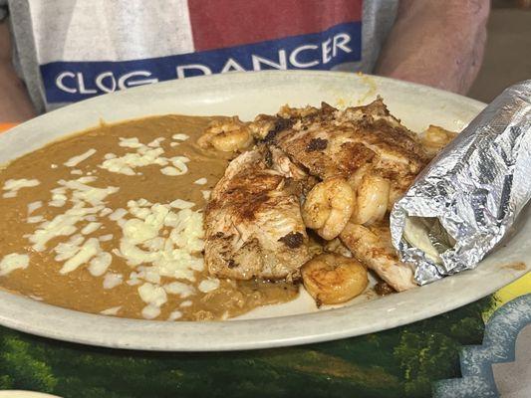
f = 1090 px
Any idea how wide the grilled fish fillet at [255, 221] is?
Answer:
7.9 centimeters.
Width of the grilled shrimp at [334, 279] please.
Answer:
3.9 centimeters.
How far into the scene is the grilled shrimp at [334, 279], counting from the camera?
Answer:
64.7 centimeters.
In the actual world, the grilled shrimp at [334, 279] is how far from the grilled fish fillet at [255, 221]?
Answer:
6.4 centimeters.
